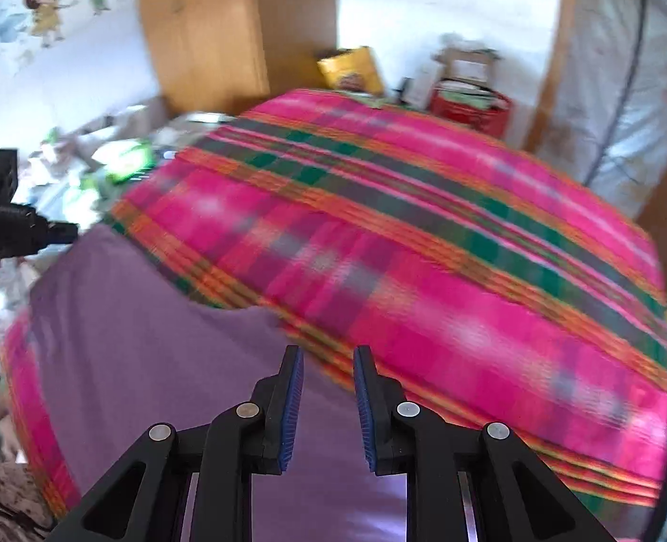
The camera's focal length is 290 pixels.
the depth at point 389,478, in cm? 14.0
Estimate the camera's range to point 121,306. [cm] 23.6
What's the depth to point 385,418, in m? 0.073
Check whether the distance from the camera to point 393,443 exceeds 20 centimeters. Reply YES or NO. NO
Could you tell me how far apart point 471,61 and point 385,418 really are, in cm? 122.2
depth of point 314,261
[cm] 26.7
